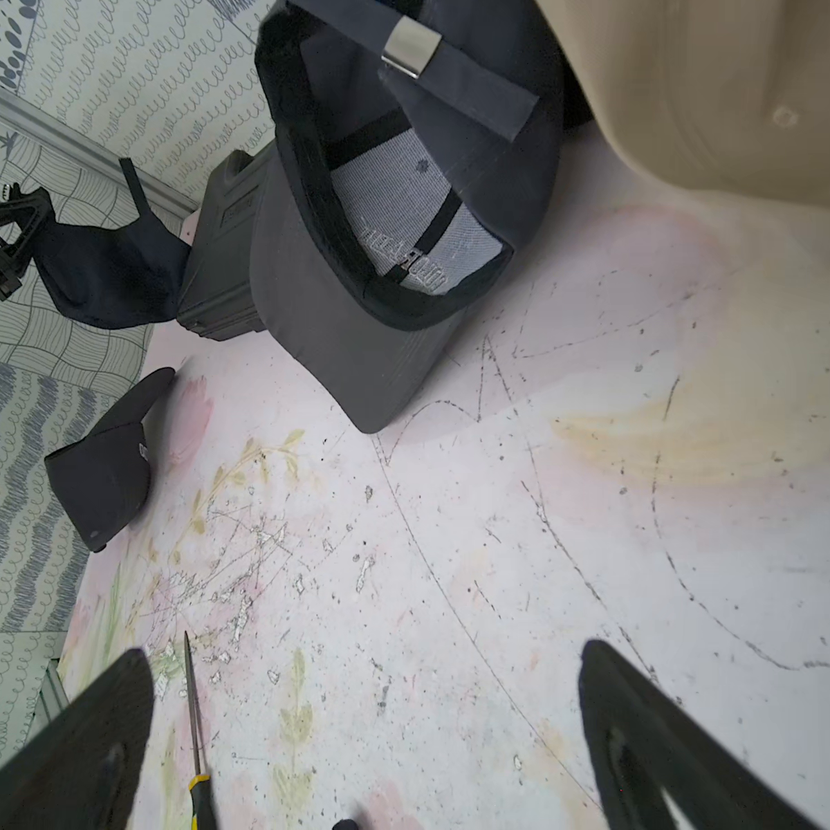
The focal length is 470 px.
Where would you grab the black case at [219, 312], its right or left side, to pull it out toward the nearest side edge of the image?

Left

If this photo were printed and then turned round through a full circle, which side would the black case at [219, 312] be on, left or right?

Left

